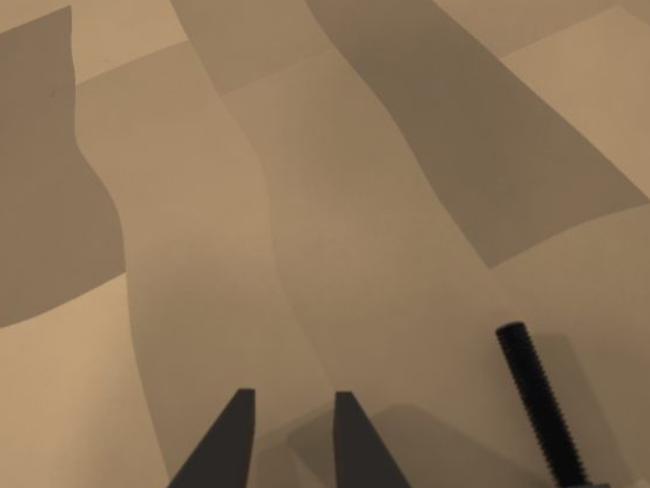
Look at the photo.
the depth at the bolt located at <552, 433>?
a) 4 cm
b) 8 cm
=> b)
Need the camera-distance difference: pixel <462, 2> minus pixel <287, 389>.
a) 5 cm
b) 9 cm
=> a)
Checking: how far is the bolt located at <552, 433> from pixel <287, 389>?
a) 5 cm
b) 3 cm
c) 2 cm
=> a)
Please determine whether pixel <604, 437> is closer to the camera than pixel <457, 255>.
a) Yes
b) No
=> a)
